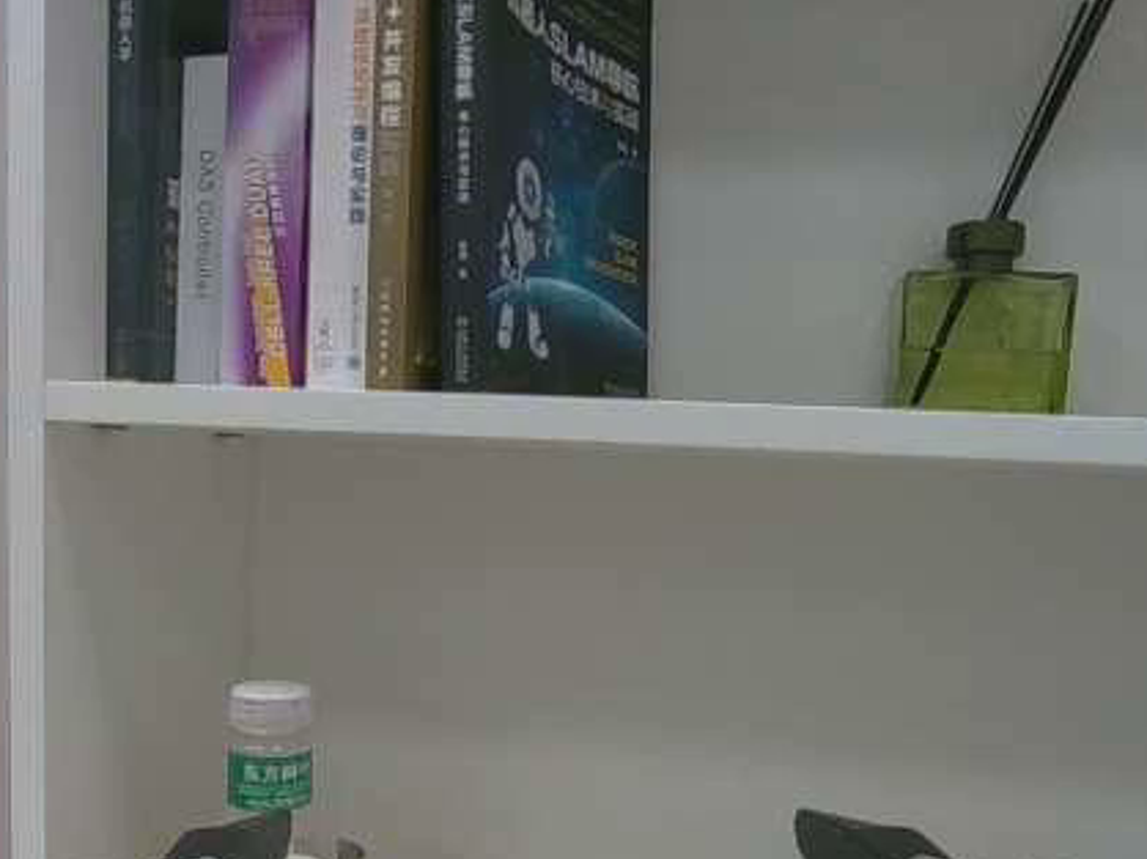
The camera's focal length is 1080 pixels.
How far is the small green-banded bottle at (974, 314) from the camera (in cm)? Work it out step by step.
Physical size: about 8.7 cm
Opposite edges: (903, 308), (1070, 323)
Size in the image = sqrt((1070 - 903)^2 + (323 - 308)^2) = 168 px
Depth = focal length * physical size / size in the image = 1080 * 8.7 / 168 = 55.9 cm
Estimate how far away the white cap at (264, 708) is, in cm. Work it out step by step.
Physical size: about 3.8 cm
Opposite edges: (229, 708), (311, 708)
Size in the image = 311 - 229 = 82 px
Depth = focal length * physical size / size in the image = 1080 * 3.8 / 82 = 50.0 cm
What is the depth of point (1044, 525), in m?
0.632
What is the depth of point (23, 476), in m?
0.488
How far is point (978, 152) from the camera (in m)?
0.616
